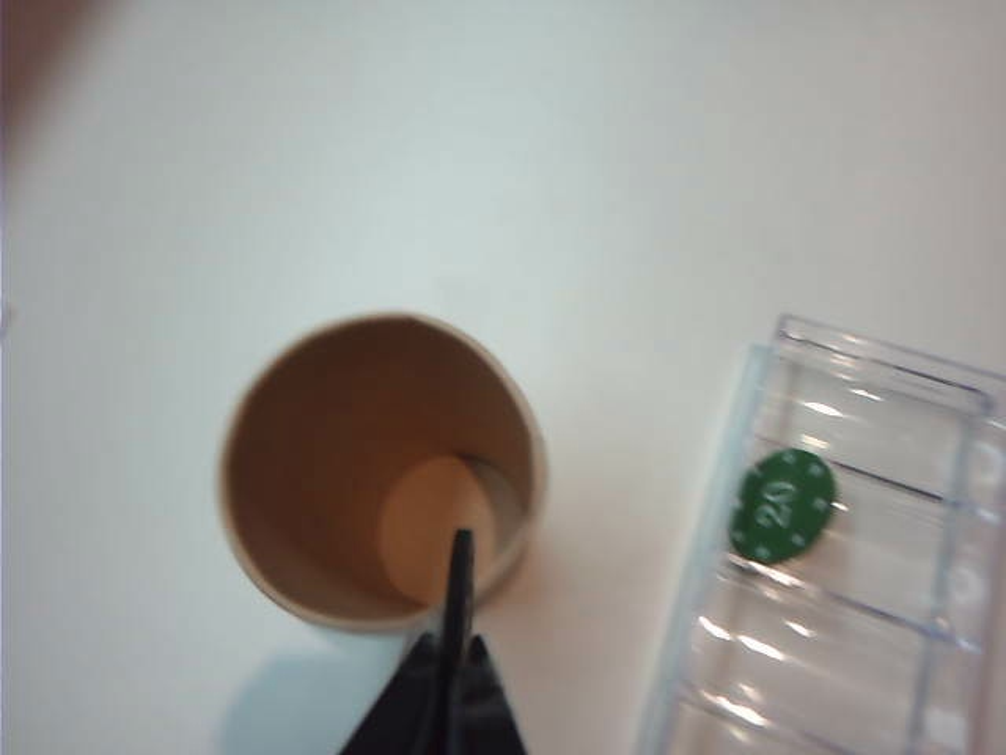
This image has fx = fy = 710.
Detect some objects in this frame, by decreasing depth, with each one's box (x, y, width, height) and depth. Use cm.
- clear plastic organizer box: [640, 318, 366, 437], 22.4 cm
- green round token: [729, 448, 107, 115], 22.1 cm
- brown paper cup: [222, 315, 323, 316], 20.9 cm

